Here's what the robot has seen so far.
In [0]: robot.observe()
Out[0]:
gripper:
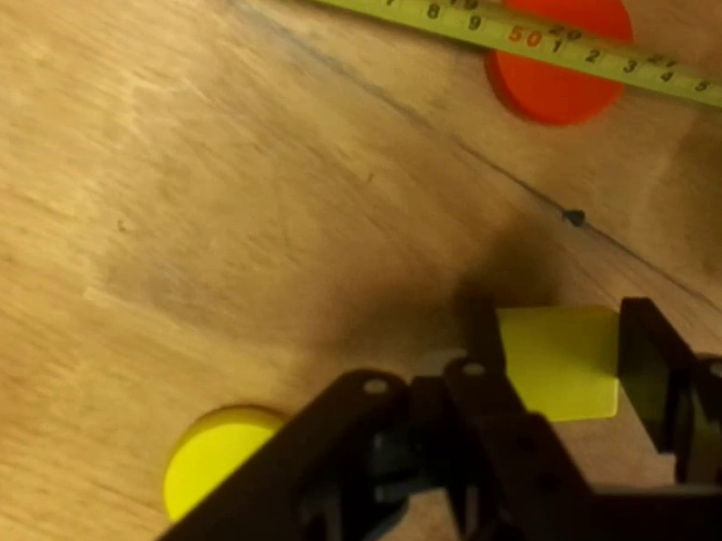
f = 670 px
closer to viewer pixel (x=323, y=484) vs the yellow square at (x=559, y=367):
Pixel (x=323, y=484).
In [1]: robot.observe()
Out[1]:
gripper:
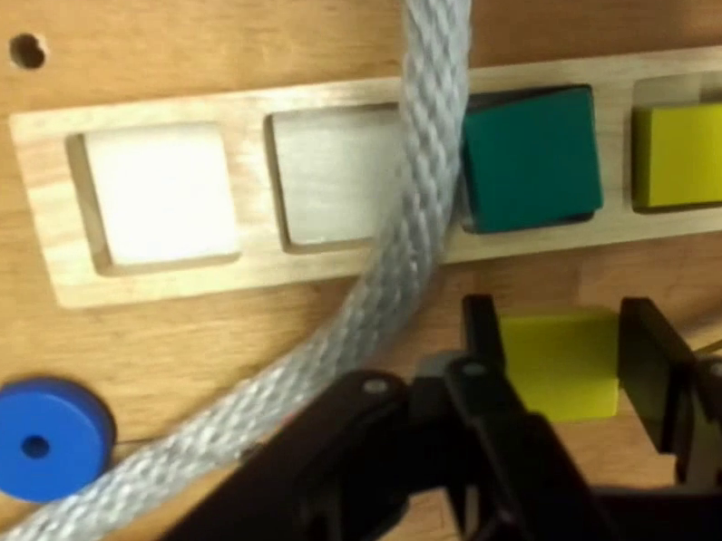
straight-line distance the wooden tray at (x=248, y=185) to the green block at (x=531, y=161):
3.0 inches.
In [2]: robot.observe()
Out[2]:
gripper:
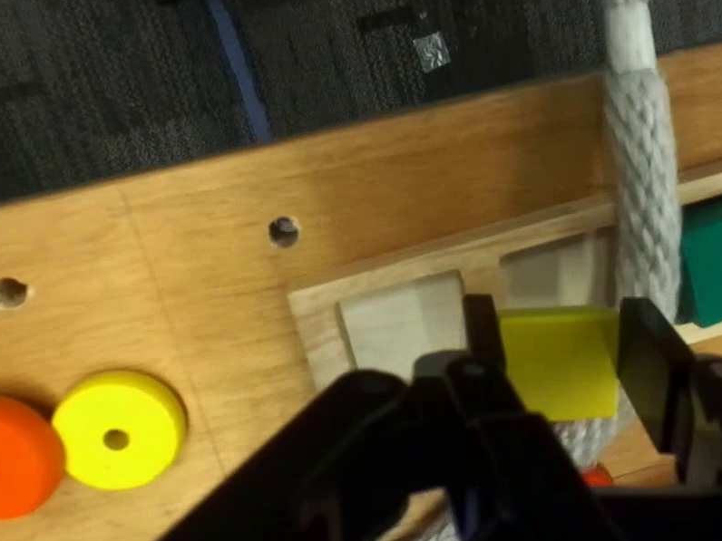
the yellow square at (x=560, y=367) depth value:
6.4 inches.
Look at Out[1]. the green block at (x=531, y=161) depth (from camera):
6.7 inches.
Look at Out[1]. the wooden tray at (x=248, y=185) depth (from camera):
7.3 inches.
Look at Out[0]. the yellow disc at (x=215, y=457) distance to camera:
6.7 inches.
